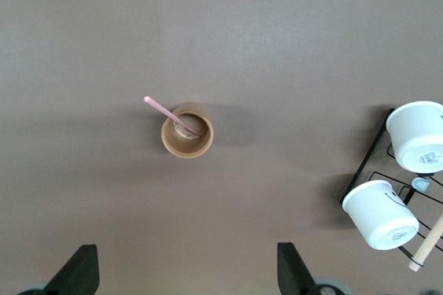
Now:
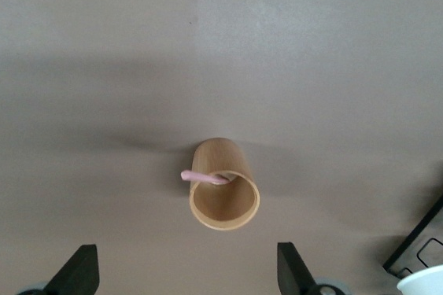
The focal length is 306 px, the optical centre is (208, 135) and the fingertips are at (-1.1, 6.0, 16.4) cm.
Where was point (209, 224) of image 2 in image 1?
[179, 154]
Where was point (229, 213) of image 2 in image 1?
[194, 148]
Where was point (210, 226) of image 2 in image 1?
[179, 155]
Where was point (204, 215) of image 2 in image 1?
[175, 150]
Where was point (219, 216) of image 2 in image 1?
[187, 150]
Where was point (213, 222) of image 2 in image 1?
[182, 154]
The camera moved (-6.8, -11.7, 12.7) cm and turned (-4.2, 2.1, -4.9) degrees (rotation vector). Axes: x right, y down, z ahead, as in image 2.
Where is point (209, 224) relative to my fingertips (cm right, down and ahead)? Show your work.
In image 1: (179, 154)
Lens distortion: small
Corrected for the turn = (179, 154) rotated by (4.2, -2.1, 4.9) degrees = (167, 129)
Parallax in y = 129 - 224 = -95 px
Pixels from centre = 129 - 135 = -6 px
Depth = (focal length · move down - pixels from centre · move ahead) / parallax = (306 · (-11.7) - (-6) · 12.7) / (-95) = (-3580.2 - (-76.2)) / (-95) = -3504 / (-95) = 36.9 cm
Right of the camera = (x - centre x) · depth / focal length = (209 - 208) · 36.9 / 306 = 0.1 cm
Down from the camera = (y - centre y) · depth / focal length = (224 - 135) · 36.9 / 306 = 10.7 cm
Offset = (right, down, depth) - fingertips = (0.1, 10.7, 36.9) - (-1.1, 6.0, 16.4) = (1.2, 4.7, 20.5) cm
Would closing now pinch that exact spot? no
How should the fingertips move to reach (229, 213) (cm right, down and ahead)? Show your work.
In image 1: (194, 148)
Lens distortion: small
Corrected for the turn = (194, 148) rotated by (4.2, -2.1, 4.9) degrees = (183, 124)
Parallax in y = 124 - 213 = -89 px
Pixels from centre = 124 - 135 = -11 px
Depth = (focal length · move down - pixels from centre · move ahead) / parallax = (306 · (-11.7) - (-11) · 12.7) / (-89) = (-3580.2 - (-139.7)) / (-89) = -3440.5 / (-89) = 38.7 cm
Right of the camera = (x - centre x) · depth / focal length = (229 - 208) · 38.7 / 306 = 2.7 cm
Down from the camera = (y - centre y) · depth / focal length = (213 - 135) · 38.7 / 306 = 9.9 cm
Offset = (right, down, depth) - fingertips = (2.7, 9.9, 38.7) - (-1.1, 6.0, 16.4) = (3.8, 3.9, 22.3) cm
Would closing now pinch that exact spot? no
